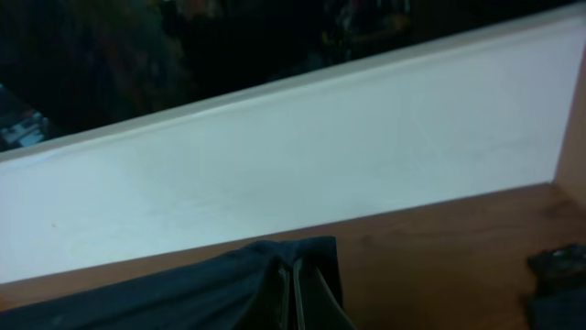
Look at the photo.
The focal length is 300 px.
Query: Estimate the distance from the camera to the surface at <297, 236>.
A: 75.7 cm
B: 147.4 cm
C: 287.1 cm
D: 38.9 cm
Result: A
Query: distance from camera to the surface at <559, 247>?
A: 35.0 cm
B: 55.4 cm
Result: B
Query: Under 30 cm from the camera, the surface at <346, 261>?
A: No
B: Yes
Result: A
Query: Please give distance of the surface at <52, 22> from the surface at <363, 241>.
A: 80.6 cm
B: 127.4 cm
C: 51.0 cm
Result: A
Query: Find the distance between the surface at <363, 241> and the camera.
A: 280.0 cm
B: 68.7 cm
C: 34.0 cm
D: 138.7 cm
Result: B
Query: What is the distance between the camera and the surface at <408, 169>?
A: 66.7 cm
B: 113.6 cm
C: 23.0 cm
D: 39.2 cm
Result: A
